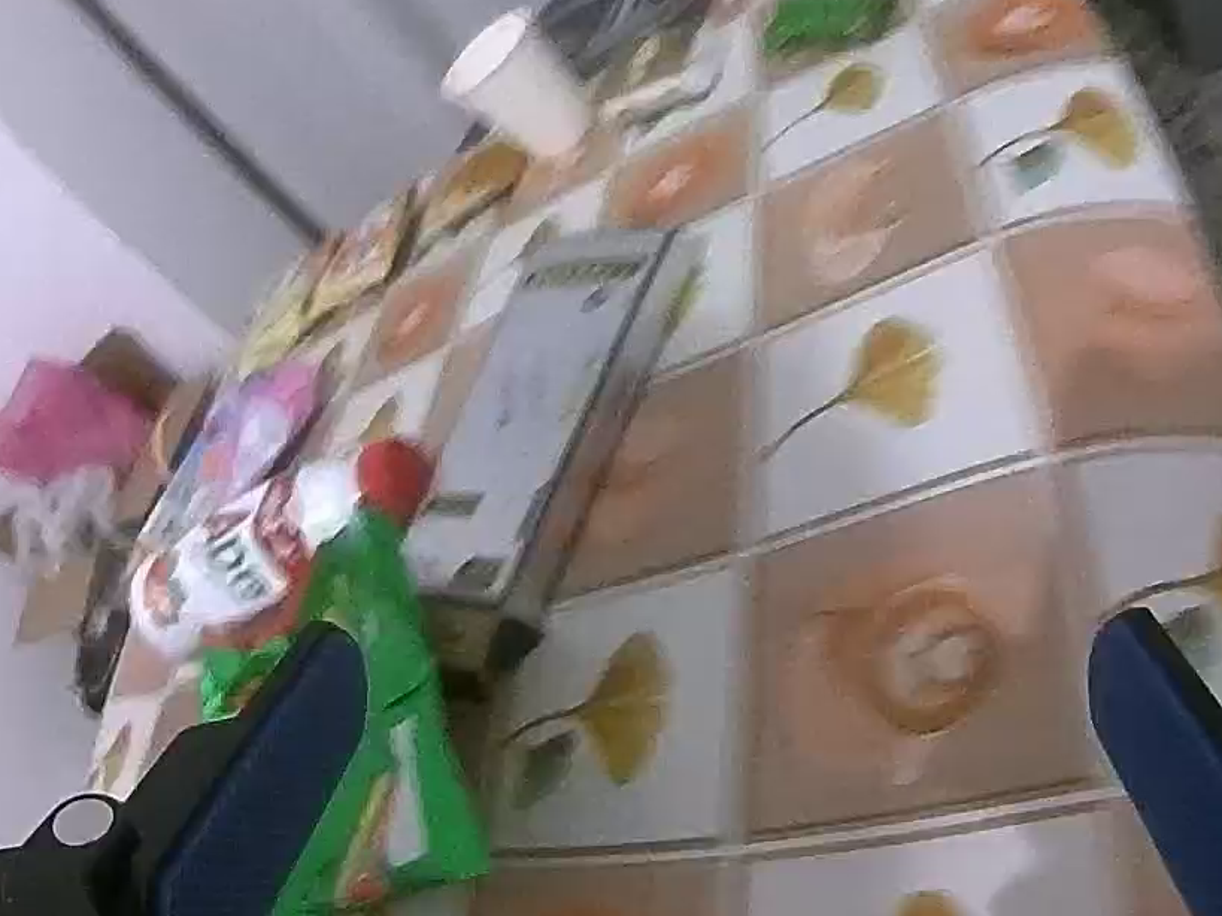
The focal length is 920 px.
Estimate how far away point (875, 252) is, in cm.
35.5
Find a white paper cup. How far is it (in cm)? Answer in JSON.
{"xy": [508, 76], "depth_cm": 54.0}
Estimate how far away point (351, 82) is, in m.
1.283
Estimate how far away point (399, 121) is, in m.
1.324
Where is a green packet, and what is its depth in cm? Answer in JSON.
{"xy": [400, 824], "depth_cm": 23.6}
